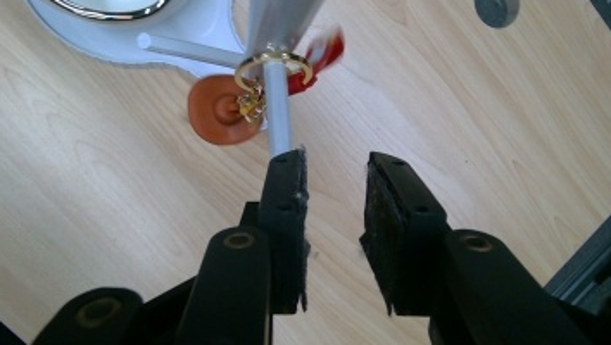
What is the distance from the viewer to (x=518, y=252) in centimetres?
38.6

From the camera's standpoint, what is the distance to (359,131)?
34.7 cm

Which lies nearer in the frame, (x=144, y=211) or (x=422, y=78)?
(x=144, y=211)

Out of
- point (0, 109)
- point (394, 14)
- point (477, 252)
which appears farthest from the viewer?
point (394, 14)

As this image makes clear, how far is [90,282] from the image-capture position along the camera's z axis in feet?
1.018

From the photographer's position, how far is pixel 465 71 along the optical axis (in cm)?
36.1

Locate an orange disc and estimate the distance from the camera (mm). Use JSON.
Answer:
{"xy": [220, 109], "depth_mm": 298}

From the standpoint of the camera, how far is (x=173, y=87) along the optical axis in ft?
1.032

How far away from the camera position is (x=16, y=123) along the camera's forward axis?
11.65 inches

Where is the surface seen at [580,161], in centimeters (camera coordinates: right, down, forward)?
(28.9, -1.2, 39.2)

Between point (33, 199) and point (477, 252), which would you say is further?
point (33, 199)

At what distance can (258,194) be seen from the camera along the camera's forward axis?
33.0 cm

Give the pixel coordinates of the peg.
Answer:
[280, 109]

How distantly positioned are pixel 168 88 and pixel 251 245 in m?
0.278

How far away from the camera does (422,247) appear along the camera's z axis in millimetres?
77

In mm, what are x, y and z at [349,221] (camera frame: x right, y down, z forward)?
(41, 45, 348)

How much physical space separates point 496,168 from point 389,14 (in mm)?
184

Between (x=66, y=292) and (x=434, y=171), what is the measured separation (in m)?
0.341

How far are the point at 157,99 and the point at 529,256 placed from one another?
39.3cm

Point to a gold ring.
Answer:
(275, 66)
